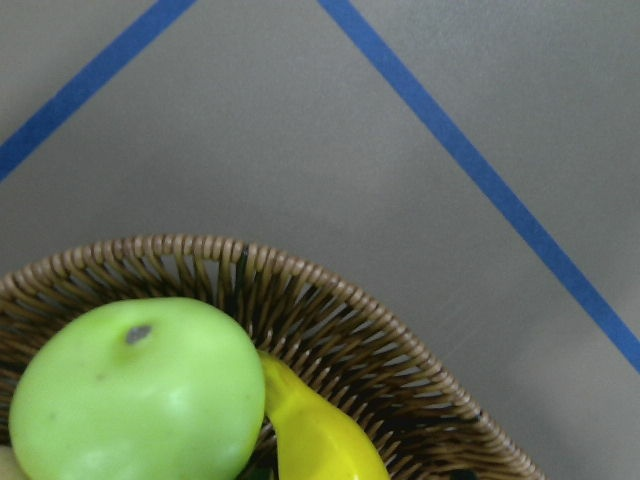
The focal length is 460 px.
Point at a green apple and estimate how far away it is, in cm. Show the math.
Location: (145, 390)
Edges: (17, 389), (264, 389)
Span in pixels = 264 - 17 = 247 px
Physical span ≈ 7.1 cm
Depth = focal length × physical span / span in pixels = 460 × 7.1 / 247 = 13.2 cm
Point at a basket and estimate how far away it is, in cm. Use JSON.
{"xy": [305, 315], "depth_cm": 17.5}
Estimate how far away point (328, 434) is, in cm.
13.0
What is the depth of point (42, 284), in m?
0.152
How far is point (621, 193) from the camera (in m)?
0.210
